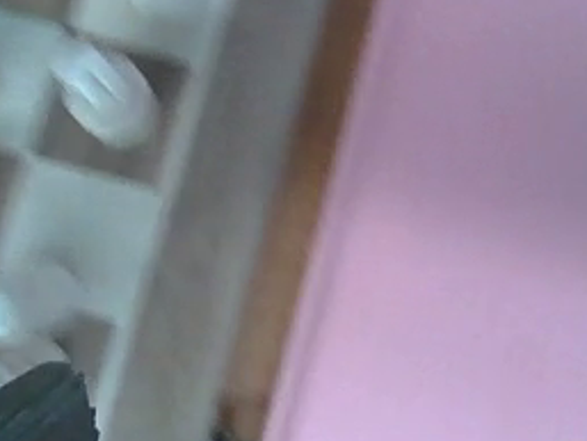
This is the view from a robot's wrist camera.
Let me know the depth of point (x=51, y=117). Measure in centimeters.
Depth: 21.2 cm.
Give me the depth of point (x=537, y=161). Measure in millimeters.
Depth: 241 mm.
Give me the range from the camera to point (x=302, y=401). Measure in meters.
Estimated at 0.235 m.
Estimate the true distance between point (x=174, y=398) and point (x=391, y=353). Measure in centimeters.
Close to 5.8 cm.
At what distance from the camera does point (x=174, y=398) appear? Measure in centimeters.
Maybe 21.2 cm.
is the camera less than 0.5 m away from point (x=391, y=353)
yes
